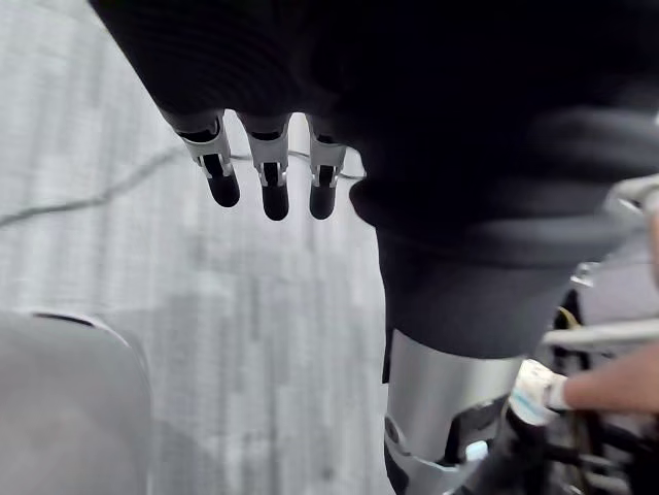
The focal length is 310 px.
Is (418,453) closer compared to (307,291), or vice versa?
(418,453)

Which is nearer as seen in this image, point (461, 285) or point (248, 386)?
point (461, 285)

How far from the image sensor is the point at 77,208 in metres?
0.489

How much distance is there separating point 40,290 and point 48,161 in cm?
19.9

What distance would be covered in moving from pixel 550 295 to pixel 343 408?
27.90 inches

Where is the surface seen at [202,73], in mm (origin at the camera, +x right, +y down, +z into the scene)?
(-30, -41, 69)

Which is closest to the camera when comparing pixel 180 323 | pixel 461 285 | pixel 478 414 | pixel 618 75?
pixel 618 75

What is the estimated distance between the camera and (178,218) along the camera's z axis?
1.870 ft

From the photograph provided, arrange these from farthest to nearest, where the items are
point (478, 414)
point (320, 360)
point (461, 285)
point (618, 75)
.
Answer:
1. point (320, 360)
2. point (478, 414)
3. point (461, 285)
4. point (618, 75)

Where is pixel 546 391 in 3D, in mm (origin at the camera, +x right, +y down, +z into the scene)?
(485, 313, 729)

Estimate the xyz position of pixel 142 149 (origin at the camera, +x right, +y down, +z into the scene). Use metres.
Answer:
(-0.349, -0.193, 0.557)

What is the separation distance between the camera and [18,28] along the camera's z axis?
0.483 meters

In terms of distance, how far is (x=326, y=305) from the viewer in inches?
28.20

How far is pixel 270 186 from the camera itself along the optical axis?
184 mm

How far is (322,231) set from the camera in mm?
746

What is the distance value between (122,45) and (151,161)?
0.583m

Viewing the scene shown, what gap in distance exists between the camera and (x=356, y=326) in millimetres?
752

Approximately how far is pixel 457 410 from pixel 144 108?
0.697m

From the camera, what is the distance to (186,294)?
0.559 m

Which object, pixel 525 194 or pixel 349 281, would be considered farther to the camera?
pixel 349 281

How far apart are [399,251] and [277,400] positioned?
24.79 inches

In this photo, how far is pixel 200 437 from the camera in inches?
21.04

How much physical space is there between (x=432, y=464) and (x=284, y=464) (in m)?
0.616
